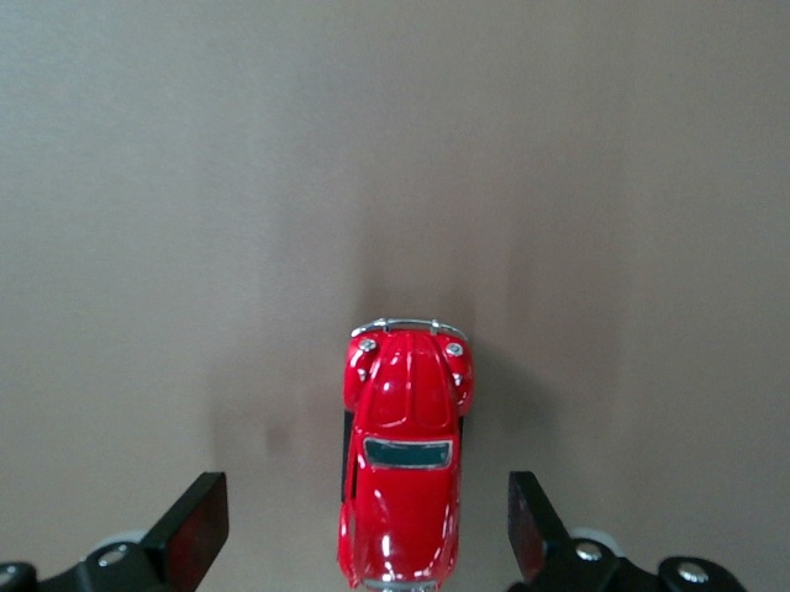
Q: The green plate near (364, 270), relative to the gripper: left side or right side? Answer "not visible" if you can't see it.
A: not visible
